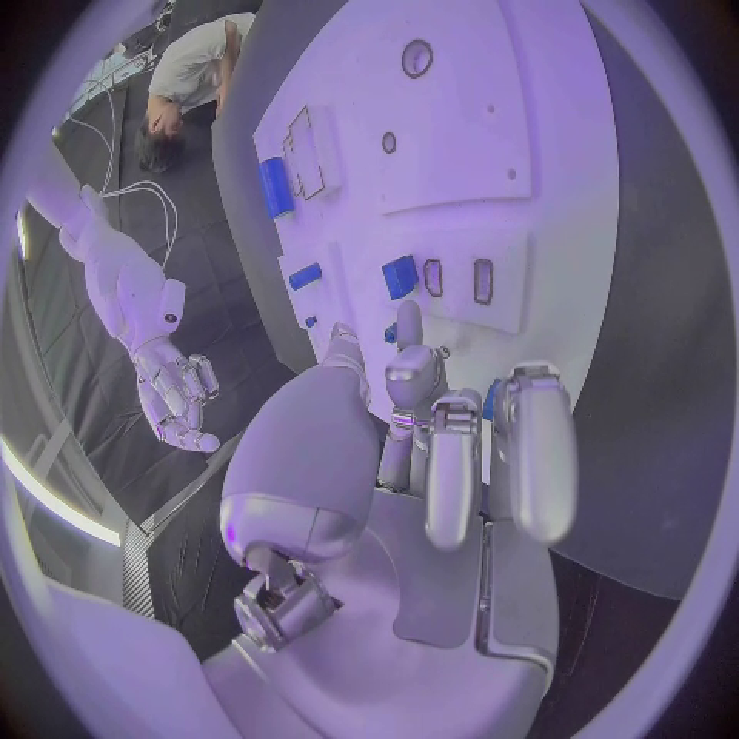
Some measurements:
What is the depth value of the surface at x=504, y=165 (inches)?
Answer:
about 3.0 inches
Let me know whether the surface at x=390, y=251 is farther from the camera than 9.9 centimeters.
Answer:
yes
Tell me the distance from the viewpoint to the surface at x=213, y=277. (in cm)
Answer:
about 80.0 centimeters
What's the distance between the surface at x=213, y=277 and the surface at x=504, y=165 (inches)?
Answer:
about 45.1 inches
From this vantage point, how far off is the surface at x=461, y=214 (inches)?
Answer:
about 4.4 inches
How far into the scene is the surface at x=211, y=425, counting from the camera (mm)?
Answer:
about 993 millimeters
